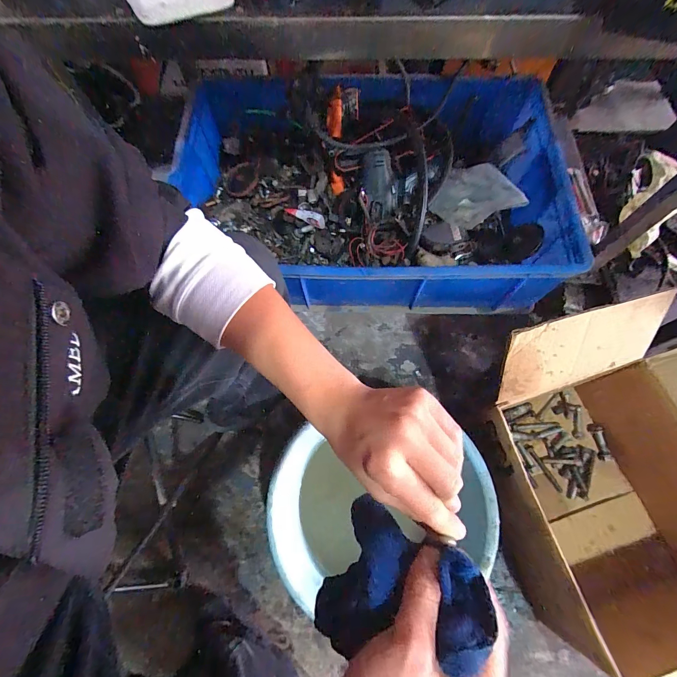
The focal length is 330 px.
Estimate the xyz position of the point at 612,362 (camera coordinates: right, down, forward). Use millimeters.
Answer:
(488, 43, 594)

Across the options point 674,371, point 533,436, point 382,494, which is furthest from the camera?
point 533,436

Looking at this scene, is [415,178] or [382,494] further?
[415,178]

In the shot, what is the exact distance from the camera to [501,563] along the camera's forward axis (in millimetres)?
674

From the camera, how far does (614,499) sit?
0.706 m

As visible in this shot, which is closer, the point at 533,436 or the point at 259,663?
the point at 259,663

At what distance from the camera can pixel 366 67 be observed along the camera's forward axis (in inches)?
23.89

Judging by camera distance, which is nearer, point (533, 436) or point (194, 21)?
point (194, 21)

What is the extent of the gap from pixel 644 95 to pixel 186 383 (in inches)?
59.64

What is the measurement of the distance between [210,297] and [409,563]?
0.826 ft

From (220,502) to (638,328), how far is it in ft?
2.825

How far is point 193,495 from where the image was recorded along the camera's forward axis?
734 millimetres

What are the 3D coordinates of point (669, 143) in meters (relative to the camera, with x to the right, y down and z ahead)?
(0.889, -0.523, 0.895)

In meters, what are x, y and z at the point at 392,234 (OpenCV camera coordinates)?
(0.095, -0.185, 0.593)

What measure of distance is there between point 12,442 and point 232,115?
732 millimetres

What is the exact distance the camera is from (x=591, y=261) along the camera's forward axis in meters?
0.519

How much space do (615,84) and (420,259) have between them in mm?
1108

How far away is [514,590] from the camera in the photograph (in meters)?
0.661

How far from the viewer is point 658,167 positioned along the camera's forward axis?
903 millimetres

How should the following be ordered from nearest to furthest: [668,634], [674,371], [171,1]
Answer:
1. [171,1]
2. [668,634]
3. [674,371]

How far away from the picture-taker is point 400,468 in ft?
0.708

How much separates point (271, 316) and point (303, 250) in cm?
43.8

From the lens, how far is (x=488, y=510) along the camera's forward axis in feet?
1.855
